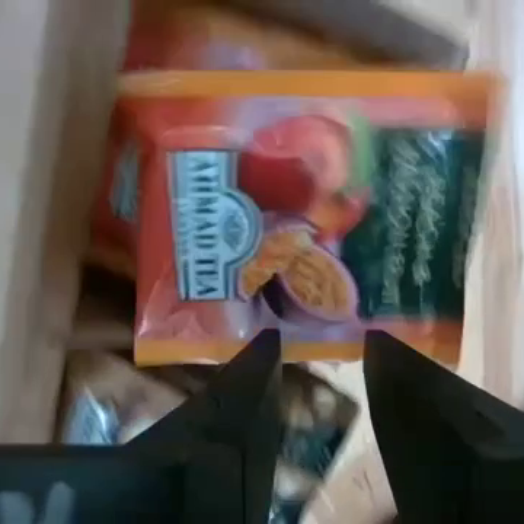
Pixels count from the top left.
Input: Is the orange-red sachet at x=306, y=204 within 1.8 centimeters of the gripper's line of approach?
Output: no
